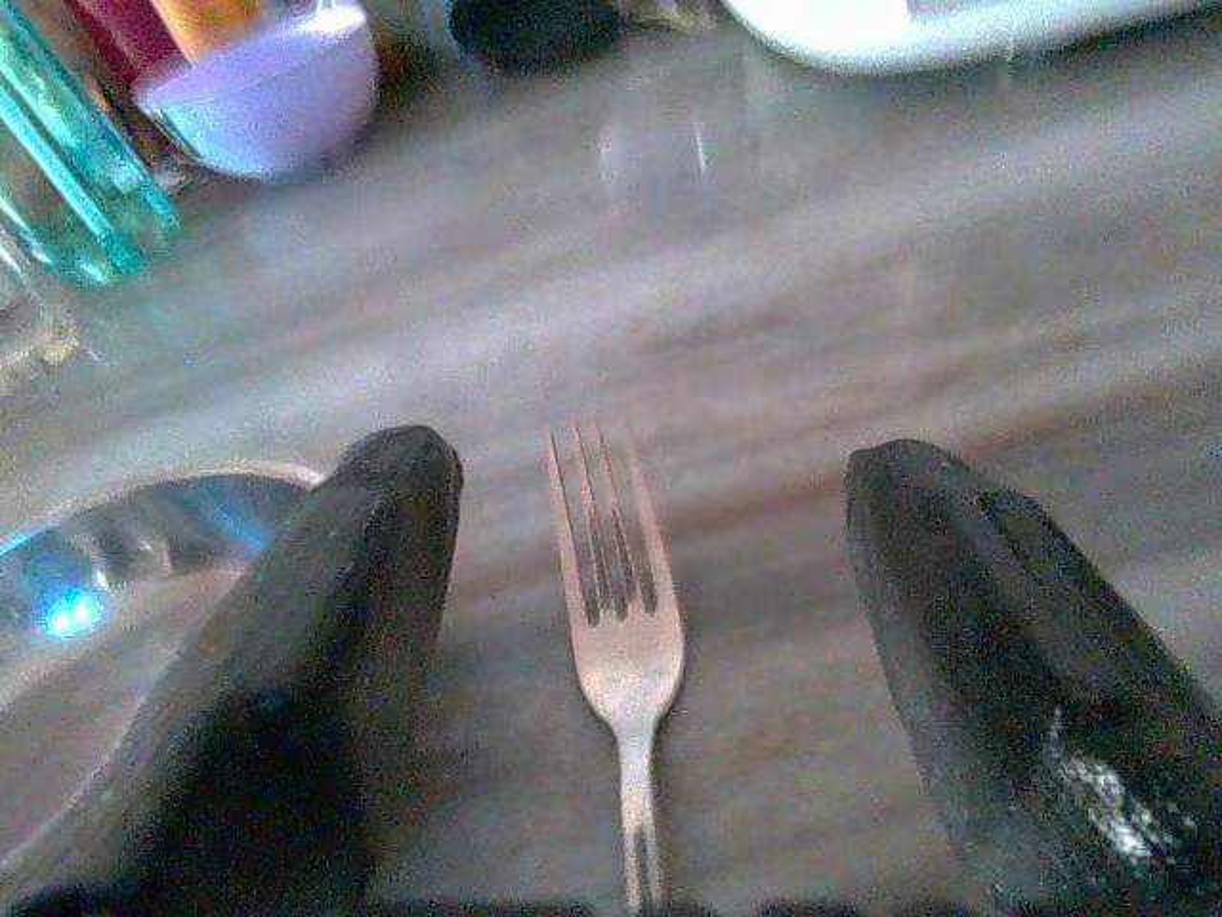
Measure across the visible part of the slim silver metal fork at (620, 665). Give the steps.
Physical size ~ 1.9 cm
Opposite edges: (577, 672), (683, 657)
Apparent size = sqrt((683 - 577)**2 + (672 - 657)**2) = 107 px
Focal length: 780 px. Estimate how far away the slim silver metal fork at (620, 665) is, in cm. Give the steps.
Distance = focal length * physical size / apparent size = 780 * 1.9 / 107 = 13.9 cm
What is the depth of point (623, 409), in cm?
20.2
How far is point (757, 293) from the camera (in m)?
0.225
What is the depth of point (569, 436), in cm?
19.8
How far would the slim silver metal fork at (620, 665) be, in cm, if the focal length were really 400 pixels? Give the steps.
Distance = focal length * physical size / apparent size = 400 * 1.9 / 107 = 7.1 cm
